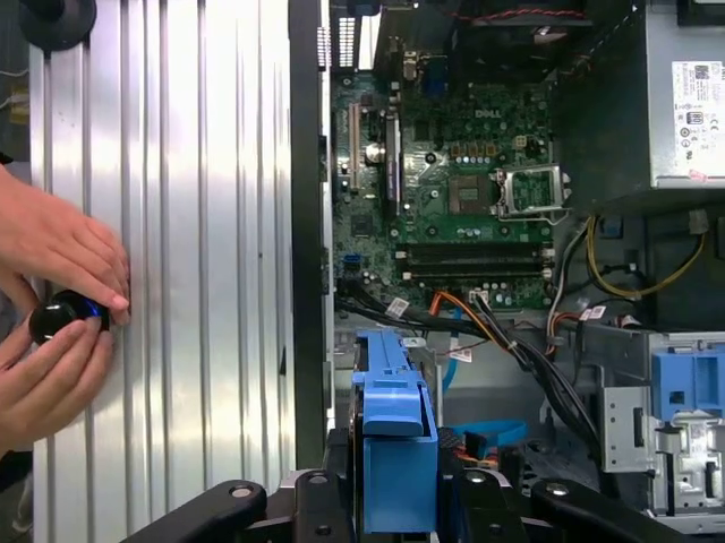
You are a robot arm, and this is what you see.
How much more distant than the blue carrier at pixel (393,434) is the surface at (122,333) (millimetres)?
Looks like 334 mm.
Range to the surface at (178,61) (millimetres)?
468 mm from the camera.
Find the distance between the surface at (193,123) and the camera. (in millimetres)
467 mm from the camera.
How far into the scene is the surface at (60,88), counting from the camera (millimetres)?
Estimated at 463 mm.
